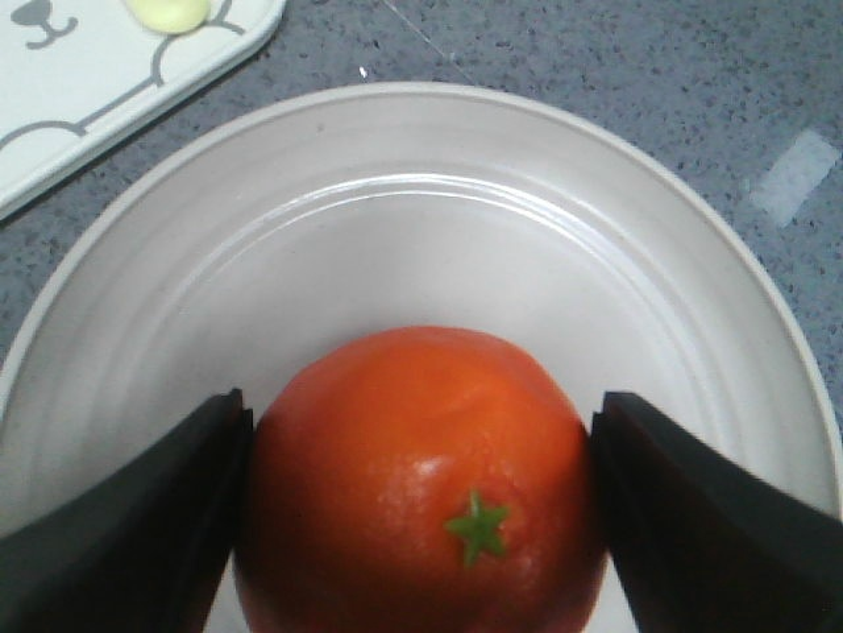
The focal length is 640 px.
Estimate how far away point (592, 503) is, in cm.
10.6
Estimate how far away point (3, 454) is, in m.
0.14
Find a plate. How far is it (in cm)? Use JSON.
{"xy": [340, 214], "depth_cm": 18.2}
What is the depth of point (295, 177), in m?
0.17
